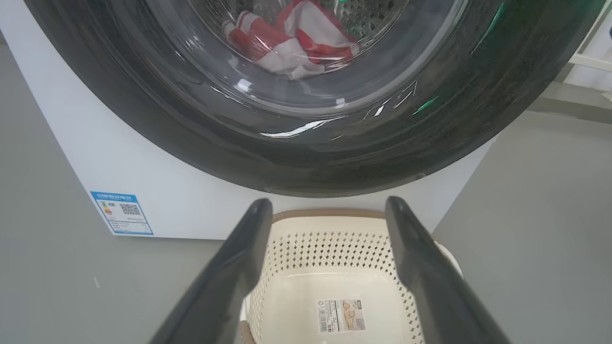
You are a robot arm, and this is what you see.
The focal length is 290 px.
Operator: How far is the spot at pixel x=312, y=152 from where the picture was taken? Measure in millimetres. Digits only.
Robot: 343
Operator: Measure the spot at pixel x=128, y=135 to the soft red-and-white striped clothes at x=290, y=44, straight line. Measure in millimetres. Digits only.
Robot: 247
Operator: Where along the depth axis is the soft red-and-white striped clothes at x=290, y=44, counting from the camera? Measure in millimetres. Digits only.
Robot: 387
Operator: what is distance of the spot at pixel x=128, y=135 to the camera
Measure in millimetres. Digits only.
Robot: 382
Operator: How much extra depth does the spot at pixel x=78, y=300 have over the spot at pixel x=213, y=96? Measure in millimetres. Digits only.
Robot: 165
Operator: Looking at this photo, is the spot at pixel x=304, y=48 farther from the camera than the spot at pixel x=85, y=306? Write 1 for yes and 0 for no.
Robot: 0
